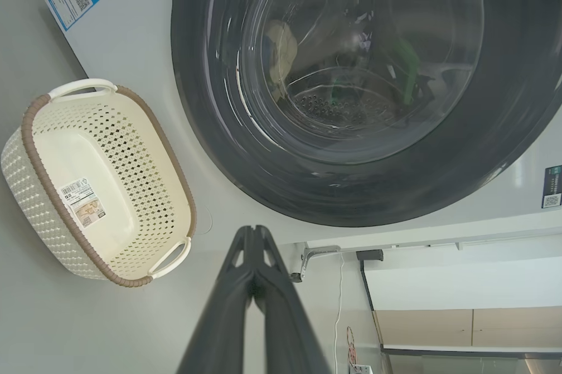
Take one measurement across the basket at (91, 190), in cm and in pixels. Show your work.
True span ≈ 23.8 cm
Endpoints: (30, 221), (171, 151)
Span in the image = √((171 − 30)² + (221 − 151)²) = 157 px
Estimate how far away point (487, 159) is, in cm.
32.2
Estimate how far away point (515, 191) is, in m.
0.359
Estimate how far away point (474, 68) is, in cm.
31.9
